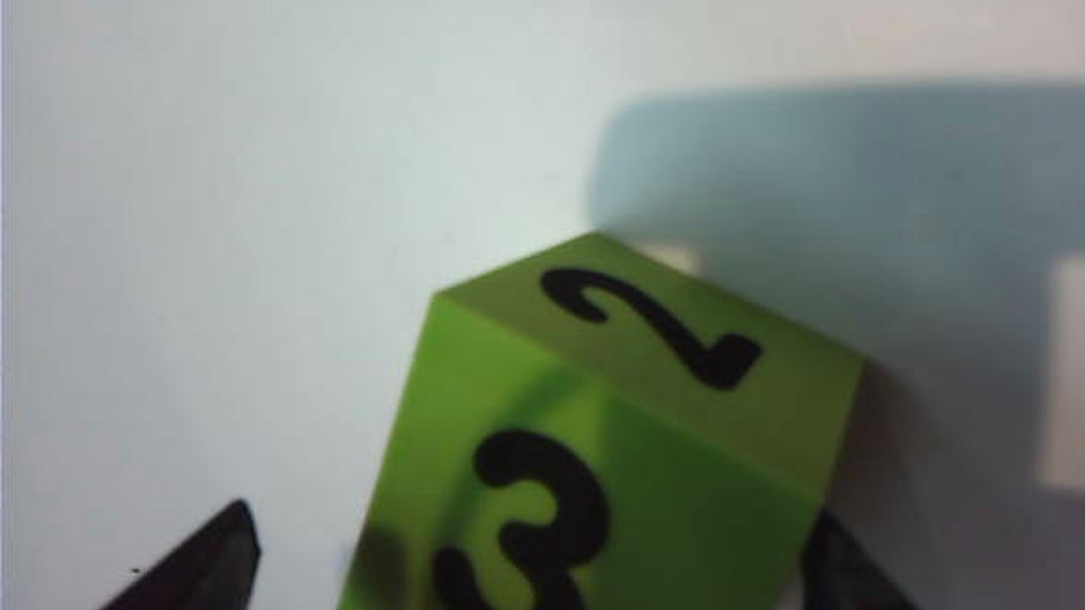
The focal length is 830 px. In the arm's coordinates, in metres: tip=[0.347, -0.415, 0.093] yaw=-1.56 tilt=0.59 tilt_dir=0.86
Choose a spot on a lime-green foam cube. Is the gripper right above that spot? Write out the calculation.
Lime-green foam cube: pixel (601, 467)
Going straight down, the gripper lands at: (524, 535)
Gap right in the picture ≈ 0.009 m
Gap up in the picture ≈ 0.010 m
Picture right, in the arm's axes = (cos(yaw), sin(yaw)) = (cos(-1.56), sin(-1.56)) = (0.011, -1.000)
Picture up, in the arm's axes = (-sin(yaw), cos(yaw)) = (1.000, 0.011)
Move = gap right × picture right + gap up × picture up = 0.009 × (0.011, -1.000) + 0.010 × (1.000, 0.011) = (0.010, -0.009) m
New position = tip + move = (0.347, -0.415) + (0.010, -0.009) = (0.357, -0.424) m
Distance to move = √(0.010² + (-0.009)²) = 0.013 m
Lined up (within 0.02 m)? 0.013 < 0.02, so yes
